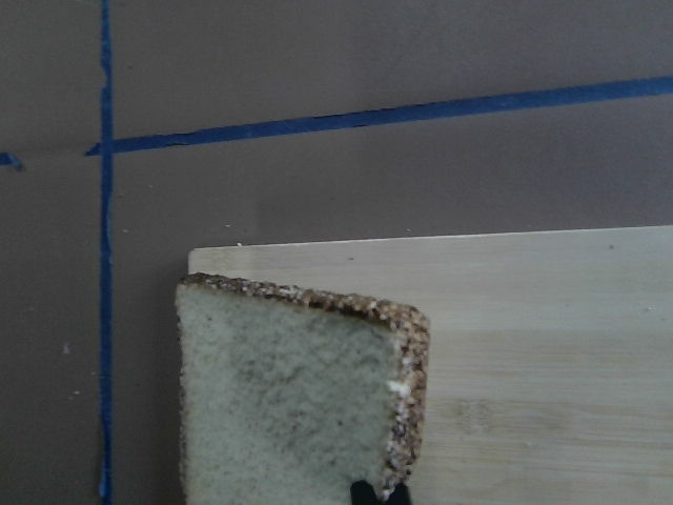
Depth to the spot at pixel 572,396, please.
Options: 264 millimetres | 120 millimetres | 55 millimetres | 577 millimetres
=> 264 millimetres
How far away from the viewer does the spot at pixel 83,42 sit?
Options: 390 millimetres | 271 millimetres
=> 390 millimetres
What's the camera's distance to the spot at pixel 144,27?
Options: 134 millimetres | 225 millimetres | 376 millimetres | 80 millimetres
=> 376 millimetres
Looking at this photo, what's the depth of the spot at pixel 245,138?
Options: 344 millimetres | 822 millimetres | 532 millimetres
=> 344 millimetres
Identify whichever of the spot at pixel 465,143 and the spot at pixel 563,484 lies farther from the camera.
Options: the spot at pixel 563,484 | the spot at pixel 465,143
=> the spot at pixel 465,143
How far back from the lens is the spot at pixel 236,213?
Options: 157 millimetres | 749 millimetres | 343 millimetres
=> 343 millimetres
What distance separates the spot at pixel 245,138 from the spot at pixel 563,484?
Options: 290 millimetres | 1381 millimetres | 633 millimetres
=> 290 millimetres
